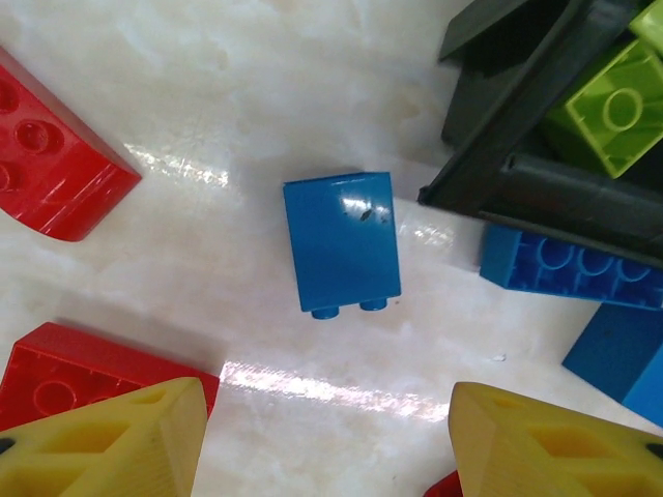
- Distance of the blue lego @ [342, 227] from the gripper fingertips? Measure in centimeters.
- 4.9 cm.
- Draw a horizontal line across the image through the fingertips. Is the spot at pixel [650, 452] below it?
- Yes.
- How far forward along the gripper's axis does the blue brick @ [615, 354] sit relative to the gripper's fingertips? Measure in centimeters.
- 5.4 cm.
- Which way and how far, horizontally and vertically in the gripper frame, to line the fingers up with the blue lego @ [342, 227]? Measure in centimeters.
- 0.4 cm right, then 2.6 cm up.
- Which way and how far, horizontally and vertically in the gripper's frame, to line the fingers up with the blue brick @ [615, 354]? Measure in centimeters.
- 11.2 cm right, then 3.2 cm down.
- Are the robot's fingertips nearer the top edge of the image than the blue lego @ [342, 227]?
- No.
